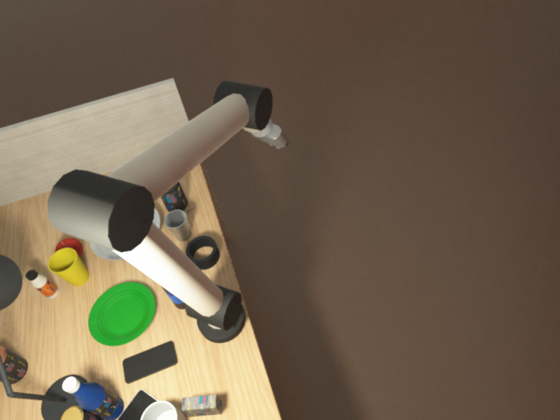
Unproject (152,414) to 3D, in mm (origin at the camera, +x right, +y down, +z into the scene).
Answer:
(-315, 506, 1057)

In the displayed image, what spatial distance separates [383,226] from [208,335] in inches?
49.33

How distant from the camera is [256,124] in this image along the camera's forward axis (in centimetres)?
102.5

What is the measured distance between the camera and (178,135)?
2.638 ft

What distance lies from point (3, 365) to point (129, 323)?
0.372 meters

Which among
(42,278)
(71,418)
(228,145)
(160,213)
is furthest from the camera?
(228,145)

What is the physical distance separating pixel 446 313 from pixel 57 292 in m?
1.525

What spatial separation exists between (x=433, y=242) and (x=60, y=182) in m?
1.810

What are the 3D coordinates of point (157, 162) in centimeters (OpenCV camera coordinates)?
(-20.8, -8.0, 72.5)

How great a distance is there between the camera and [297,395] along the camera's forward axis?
1718 millimetres

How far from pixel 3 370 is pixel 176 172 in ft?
1.949

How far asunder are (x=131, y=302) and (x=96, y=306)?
10.1cm

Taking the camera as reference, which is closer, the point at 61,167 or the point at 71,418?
the point at 71,418

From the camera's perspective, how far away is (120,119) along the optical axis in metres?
1.494

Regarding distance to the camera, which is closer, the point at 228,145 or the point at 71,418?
the point at 71,418

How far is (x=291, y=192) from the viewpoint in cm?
235.7

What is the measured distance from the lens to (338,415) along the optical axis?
5.442 ft

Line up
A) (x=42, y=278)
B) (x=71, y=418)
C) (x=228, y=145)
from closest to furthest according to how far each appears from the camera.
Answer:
(x=71, y=418) < (x=42, y=278) < (x=228, y=145)

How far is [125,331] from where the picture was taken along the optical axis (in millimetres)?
1240

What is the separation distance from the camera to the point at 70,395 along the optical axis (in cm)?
113.0

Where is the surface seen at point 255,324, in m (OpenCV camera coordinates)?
(-0.112, 0.515, 1.919)

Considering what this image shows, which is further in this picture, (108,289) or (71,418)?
(108,289)

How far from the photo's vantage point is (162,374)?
3.794 ft
